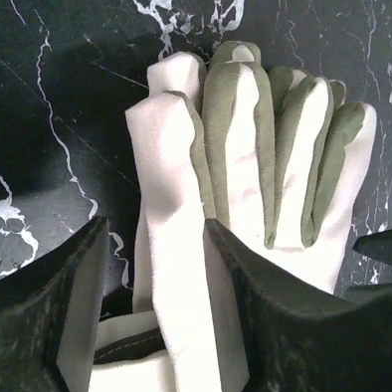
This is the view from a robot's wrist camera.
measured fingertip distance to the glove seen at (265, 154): 6.8 cm
